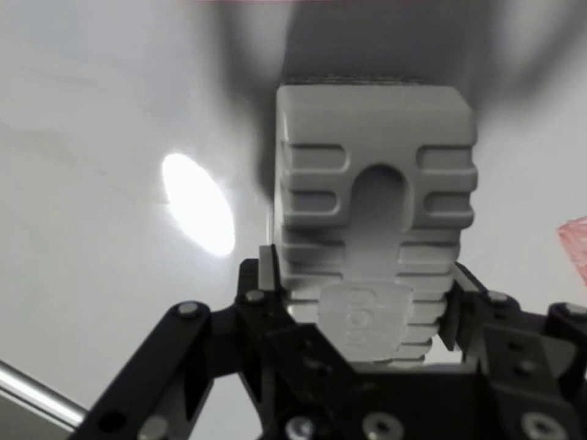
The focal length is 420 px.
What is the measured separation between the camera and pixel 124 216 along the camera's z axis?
0.18 metres

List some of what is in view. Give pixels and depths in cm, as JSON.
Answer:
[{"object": "grey eraser", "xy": [378, 213], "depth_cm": 12.8}, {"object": "raised letters", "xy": [362, 318], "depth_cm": 14.4}]

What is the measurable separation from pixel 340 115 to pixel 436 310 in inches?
2.93

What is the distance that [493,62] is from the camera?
0.519ft

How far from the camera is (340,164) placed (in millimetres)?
121

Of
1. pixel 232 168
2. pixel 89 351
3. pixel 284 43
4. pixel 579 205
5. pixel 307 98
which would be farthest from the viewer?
pixel 89 351

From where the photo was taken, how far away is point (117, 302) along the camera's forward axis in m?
0.21

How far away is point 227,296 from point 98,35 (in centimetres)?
13.3

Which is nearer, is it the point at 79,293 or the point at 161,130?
the point at 161,130

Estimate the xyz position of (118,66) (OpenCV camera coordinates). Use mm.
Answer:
(-63, -55, 146)

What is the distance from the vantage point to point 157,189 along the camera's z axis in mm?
177

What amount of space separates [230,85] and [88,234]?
95 millimetres

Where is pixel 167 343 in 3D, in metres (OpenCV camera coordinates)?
(-0.031, 0.031, 0.102)

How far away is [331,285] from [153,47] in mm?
102

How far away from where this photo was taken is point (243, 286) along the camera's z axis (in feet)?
0.44

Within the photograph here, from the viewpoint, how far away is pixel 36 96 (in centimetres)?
14.9

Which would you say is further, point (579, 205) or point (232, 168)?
point (579, 205)

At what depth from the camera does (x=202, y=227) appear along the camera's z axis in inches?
7.49
